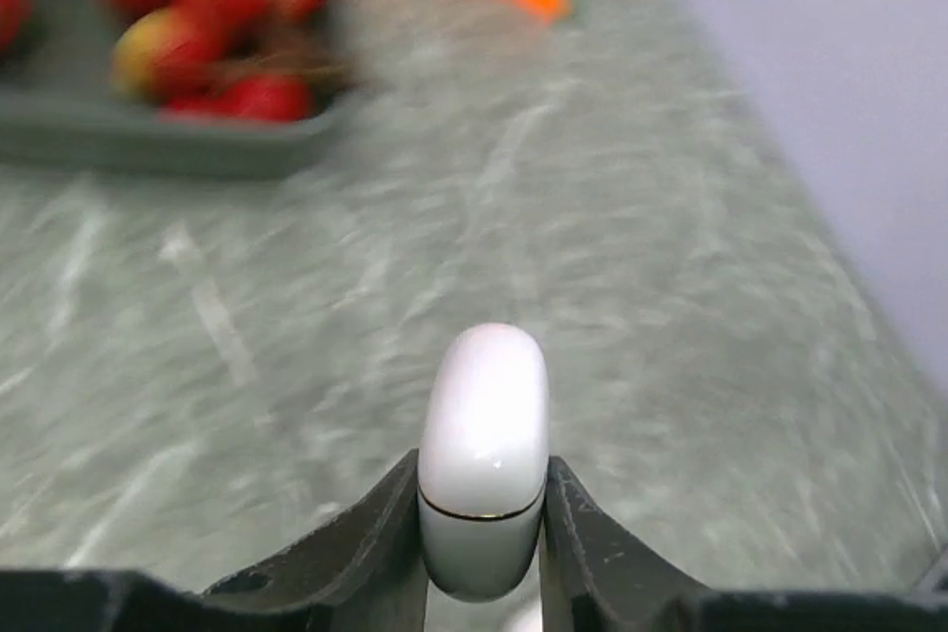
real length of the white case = 5.5 centimetres
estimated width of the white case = 2.2 centimetres
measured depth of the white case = 11.0 centimetres
